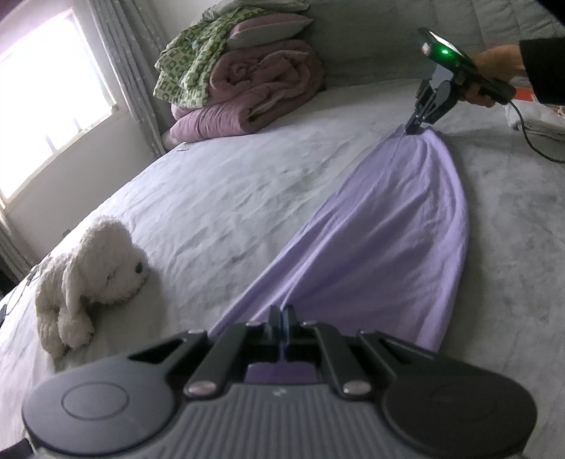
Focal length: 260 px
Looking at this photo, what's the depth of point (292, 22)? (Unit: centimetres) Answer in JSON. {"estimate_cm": 74.2}
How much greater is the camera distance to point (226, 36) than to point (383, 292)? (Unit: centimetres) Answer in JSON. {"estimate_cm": 47.2}
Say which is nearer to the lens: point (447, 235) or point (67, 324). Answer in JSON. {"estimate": "point (447, 235)"}
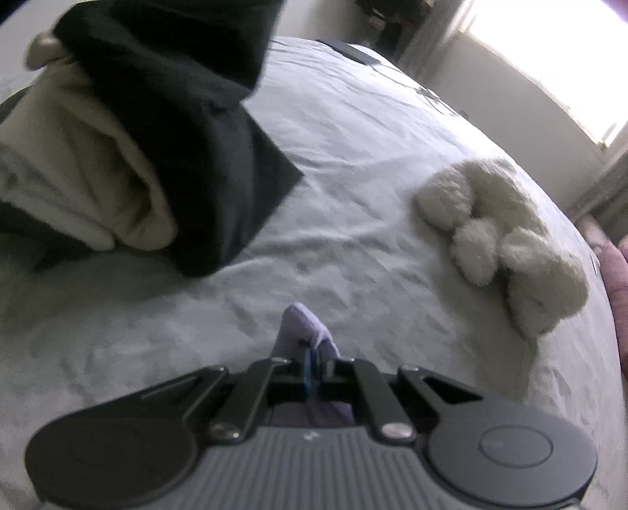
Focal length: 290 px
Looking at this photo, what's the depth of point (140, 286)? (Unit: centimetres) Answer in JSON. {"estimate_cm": 17.6}
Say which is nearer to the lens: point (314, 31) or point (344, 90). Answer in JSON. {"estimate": "point (344, 90)"}
